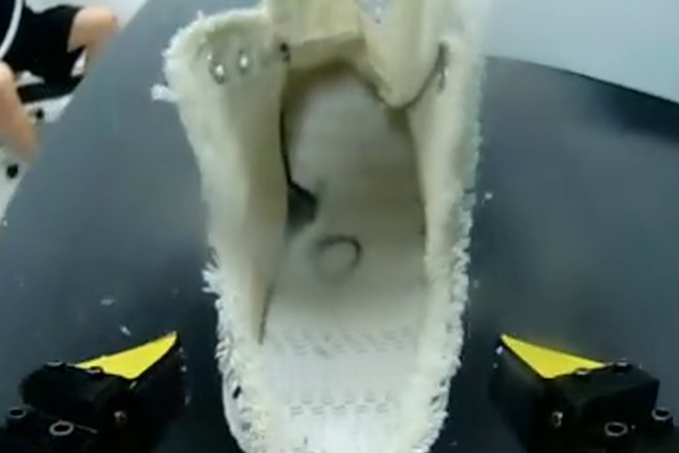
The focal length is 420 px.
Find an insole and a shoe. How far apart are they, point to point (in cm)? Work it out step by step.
Insole: pixel (349, 288), depth ≈ 16.3 cm
Shoe: pixel (349, 353), depth ≈ 14.2 cm
Offset across the image ≈ 1.9 cm
Depth offset = 16.3 - 14.2 = 2.1 cm
Distance = sqrt(offset across the image^2 + depth offset^2) = sqrt(1.9^2 + 2.1^2) = 2.8 cm
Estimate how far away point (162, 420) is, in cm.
8.7
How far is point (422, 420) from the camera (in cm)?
9.6
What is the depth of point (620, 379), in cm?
6.5
